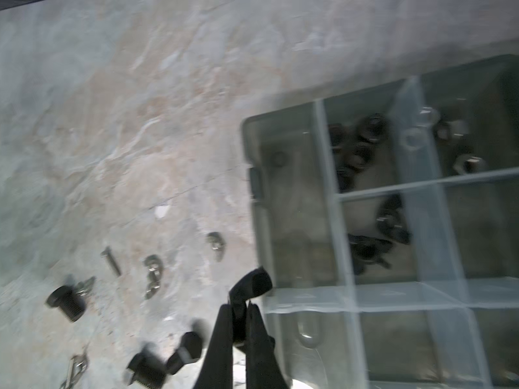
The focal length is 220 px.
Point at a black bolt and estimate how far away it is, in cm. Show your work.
Location: (62, 299)
Opposite edges: (53, 292), (83, 312)
Span in the image = √((83 − 53)² + (312 − 292)²) = 36 px
Physical span ≈ 4.2 cm
Distance from the camera = focal length × physical span / span in the image = 220 × 4.2 / 36 = 25.7 cm
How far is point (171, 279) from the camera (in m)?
0.246
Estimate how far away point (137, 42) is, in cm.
30.0
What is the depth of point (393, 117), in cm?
19.4
